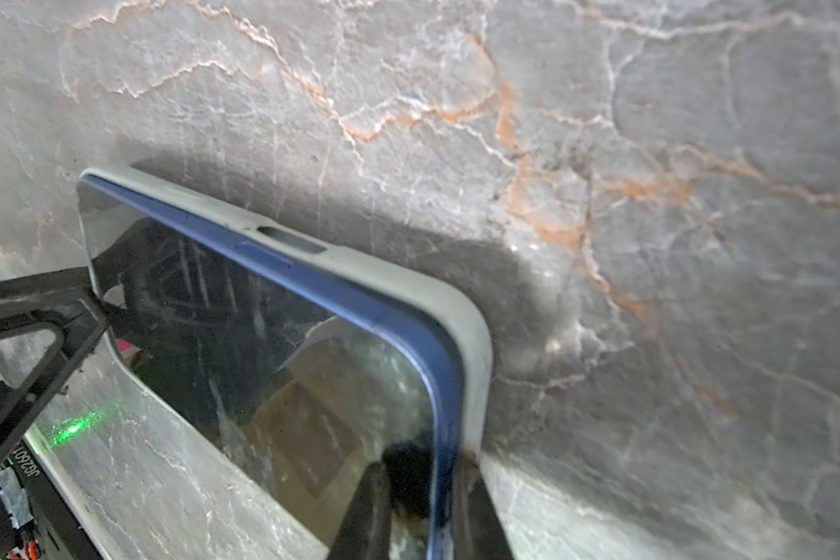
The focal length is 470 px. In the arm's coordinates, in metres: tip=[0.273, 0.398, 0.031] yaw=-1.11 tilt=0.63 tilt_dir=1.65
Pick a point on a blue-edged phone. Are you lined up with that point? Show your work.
Blue-edged phone: pixel (311, 372)
Going straight down, the gripper lands at: (413, 489)
Gap right in the image ~ -0.025 m
Gap up in the image ~ 0.018 m
Image right, in the arm's axes = (cos(yaw), sin(yaw)) = (cos(-1.11), sin(-1.11)) = (0.445, -0.896)
Image up, in the arm's axes = (-sin(yaw), cos(yaw)) = (0.896, 0.445)
Move = gap right * image right + gap up * image up = -0.025 * (0.445, -0.896) + 0.018 * (0.896, 0.445) = (0.005, 0.030) m
Goal = tip + move = (0.273, 0.398) + (0.005, 0.030) = (0.278, 0.428) m
Distance to move = sqrt(0.005**2 + 0.030**2) = 0.030 m
Lined up (within 0.02 m)? 0.030 >= 0.02, so no
